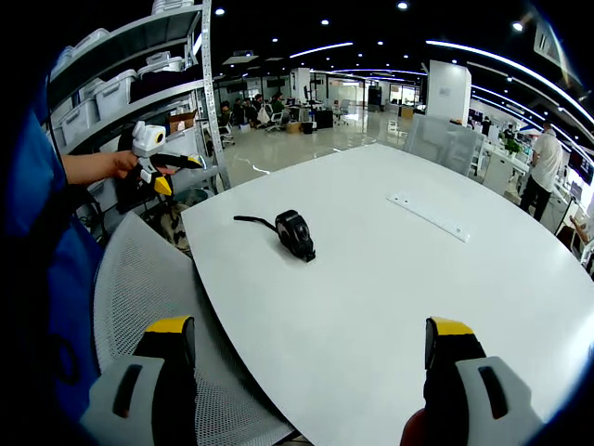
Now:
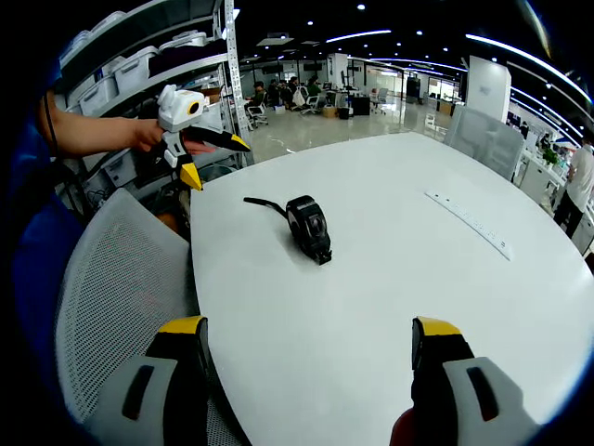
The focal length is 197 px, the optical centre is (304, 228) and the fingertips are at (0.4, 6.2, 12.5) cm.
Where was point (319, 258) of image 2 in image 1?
[305, 257]
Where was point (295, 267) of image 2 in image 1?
[288, 266]
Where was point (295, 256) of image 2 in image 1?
[286, 258]
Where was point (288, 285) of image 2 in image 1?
[285, 280]
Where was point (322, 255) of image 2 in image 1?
[308, 255]
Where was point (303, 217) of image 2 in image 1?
[291, 227]
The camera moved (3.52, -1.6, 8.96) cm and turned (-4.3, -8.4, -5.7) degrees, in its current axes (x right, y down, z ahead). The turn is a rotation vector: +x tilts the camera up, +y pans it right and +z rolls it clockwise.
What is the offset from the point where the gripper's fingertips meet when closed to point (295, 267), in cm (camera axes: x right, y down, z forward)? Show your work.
Same point in image 1: (288, 266)
Lens distortion: small
With the camera's turn undone = (288, 266) rotated by (4.3, 8.4, 5.7) degrees = (314, 250)
Shift in x = 314 - 295 = 19 px
Pixels from centre = 314 - 304 = 10 px
Depth = (focal length * move right - pixels from centre * move ahead) / shift = (197 * 3.52 - 10 * 8.96) / 19 = (693.44 - 89.6) / 19 = 603.84 / 19 = 31.8 cm
Right of the camera = (x - centre x) * depth / focal length = (295 - 304) * 31.8 / 197 = -1.5 cm
Down from the camera = (y - centre y) * depth / focal length = (267 - 228) * 31.8 / 197 = 6.3 cm
From the fingertips = (right, down, depth) - fingertips = (-1.5, 6.3, 31.8) - (0.4, 6.2, 12.5) = (-1.9, 0.1, 19.3) cm
Between the fingers? no
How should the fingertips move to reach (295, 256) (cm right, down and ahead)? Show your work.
Same point in image 1: (286, 258)
Lens distortion: small
With the camera's turn undone = (286, 258) rotated by (4.3, 8.4, 5.7) degrees = (313, 242)
Shift in x = 313 - 295 = 18 px
Pixels from centre = 313 - 304 = 9 px
Depth = (focal length * move right - pixels from centre * move ahead) / shift = (197 * 3.52 - 9 * 8.96) / 18 = (693.44 - 80.64) / 18 = 612.8 / 18 = 34.0 cm
Right of the camera ≈ -1.5 cm
Down from the camera ≈ 5.0 cm
From the fingertips = (right, down, depth) - fingertips = (-1.5, 5.0, 34.0) - (0.4, 6.2, 12.5) = (-1.9, -1.2, 21.5) cm
Between the fingers? no
